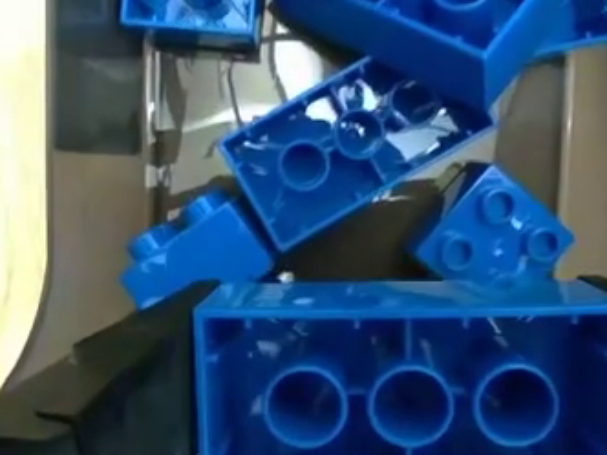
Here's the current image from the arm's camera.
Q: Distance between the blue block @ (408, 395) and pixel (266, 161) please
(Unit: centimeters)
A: 7.7 cm
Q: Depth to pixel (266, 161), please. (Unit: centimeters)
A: 14.9 cm
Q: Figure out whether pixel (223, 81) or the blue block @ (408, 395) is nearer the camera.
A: the blue block @ (408, 395)
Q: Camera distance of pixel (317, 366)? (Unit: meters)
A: 0.084 m
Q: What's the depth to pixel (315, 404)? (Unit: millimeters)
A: 90 mm
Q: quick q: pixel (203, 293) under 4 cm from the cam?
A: no
